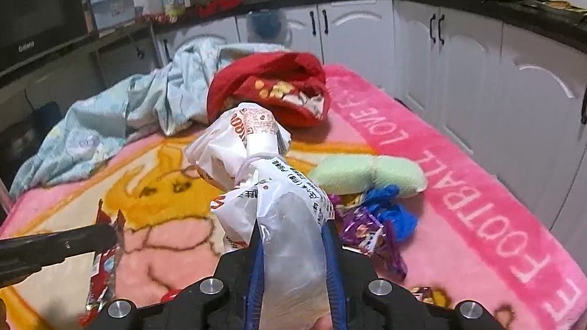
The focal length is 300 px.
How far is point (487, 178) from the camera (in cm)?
33.8
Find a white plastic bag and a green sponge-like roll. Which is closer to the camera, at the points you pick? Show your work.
White plastic bag: pixel (238, 154), depth: about 17.8 cm
Green sponge-like roll: pixel (340, 174), depth: about 31.8 cm
Compare the depths: 17.8 < 31.8
Answer: white plastic bag
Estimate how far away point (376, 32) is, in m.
1.47
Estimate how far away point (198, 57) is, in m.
0.59
